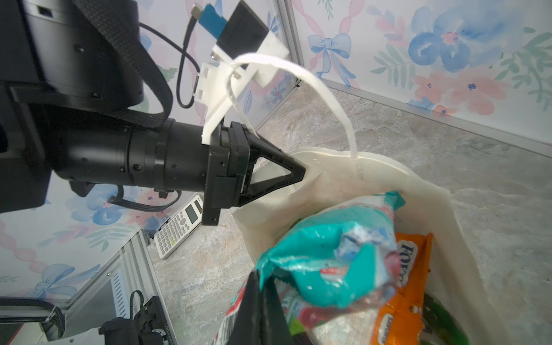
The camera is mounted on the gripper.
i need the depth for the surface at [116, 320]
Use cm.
approx. 33.3 cm
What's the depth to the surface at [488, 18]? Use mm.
approx. 302 mm
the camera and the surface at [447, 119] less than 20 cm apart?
no
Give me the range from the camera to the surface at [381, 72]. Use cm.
approx. 48.5 cm
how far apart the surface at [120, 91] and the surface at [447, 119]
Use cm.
approx. 59.3 cm
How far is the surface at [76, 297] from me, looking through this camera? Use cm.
approx. 56.2 cm
